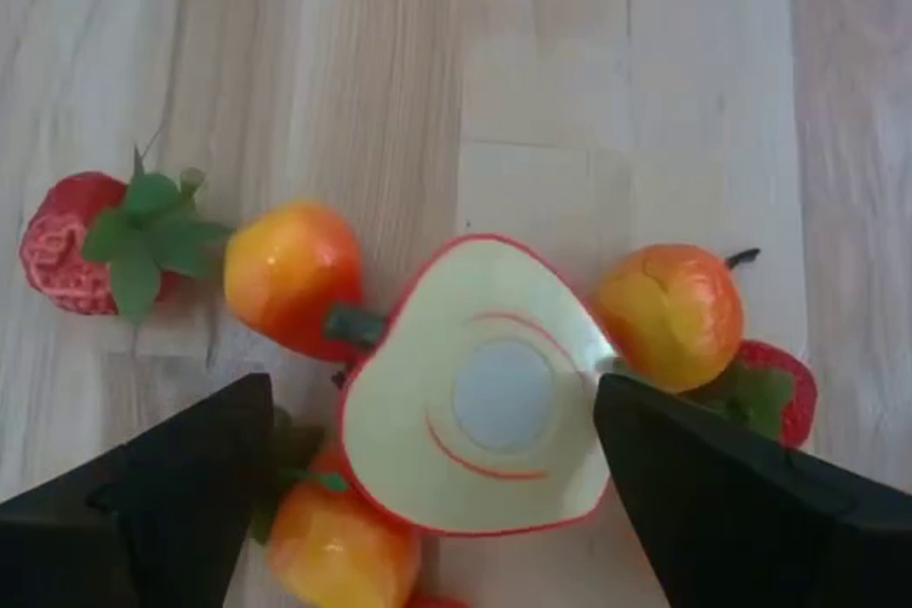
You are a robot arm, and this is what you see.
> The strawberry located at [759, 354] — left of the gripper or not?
no
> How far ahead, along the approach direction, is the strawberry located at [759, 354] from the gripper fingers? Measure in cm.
1.4 centimeters forward.
